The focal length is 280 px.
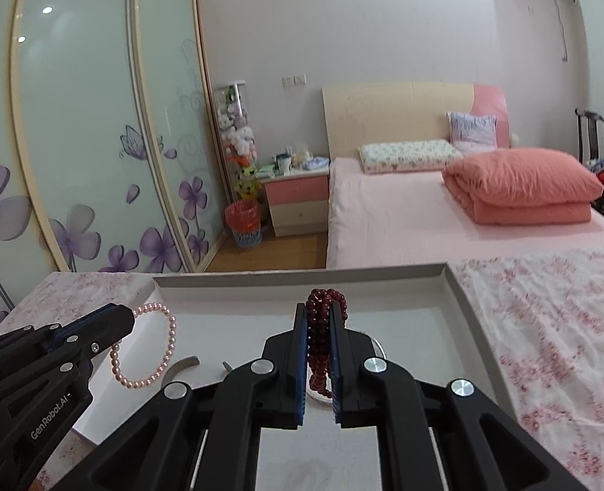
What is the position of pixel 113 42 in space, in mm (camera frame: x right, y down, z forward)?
(-977, -1012, 899)

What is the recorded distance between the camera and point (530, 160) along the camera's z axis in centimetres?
84.1

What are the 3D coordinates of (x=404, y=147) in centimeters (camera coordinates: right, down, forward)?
(68.6, -65.9, 173.3)

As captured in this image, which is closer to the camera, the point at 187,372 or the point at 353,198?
the point at 187,372

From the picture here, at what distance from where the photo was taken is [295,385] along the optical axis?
7.4 cm

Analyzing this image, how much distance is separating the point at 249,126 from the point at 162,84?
834 millimetres

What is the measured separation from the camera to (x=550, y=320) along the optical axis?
7.18 inches

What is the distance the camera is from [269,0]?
1548mm

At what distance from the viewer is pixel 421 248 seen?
891 millimetres

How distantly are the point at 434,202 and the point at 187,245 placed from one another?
1404mm

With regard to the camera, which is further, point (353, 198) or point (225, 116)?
point (225, 116)

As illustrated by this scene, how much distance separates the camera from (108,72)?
3.042 ft

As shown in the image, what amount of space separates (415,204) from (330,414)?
116.4cm

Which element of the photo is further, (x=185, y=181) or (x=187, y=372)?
(x=185, y=181)

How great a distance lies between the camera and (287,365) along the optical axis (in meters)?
0.083

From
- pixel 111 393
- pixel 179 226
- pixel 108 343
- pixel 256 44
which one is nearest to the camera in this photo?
pixel 108 343

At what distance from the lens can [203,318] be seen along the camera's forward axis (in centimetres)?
27.9

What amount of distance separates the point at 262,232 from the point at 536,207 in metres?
1.805

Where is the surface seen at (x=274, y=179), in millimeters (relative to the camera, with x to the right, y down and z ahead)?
(-191, -446, 1885)

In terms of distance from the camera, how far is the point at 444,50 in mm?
1568

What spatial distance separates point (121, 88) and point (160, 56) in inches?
17.38

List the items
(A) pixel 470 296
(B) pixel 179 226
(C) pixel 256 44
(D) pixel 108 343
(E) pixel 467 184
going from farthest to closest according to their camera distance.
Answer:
(C) pixel 256 44 → (B) pixel 179 226 → (E) pixel 467 184 → (A) pixel 470 296 → (D) pixel 108 343

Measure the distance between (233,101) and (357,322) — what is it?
199.4 cm
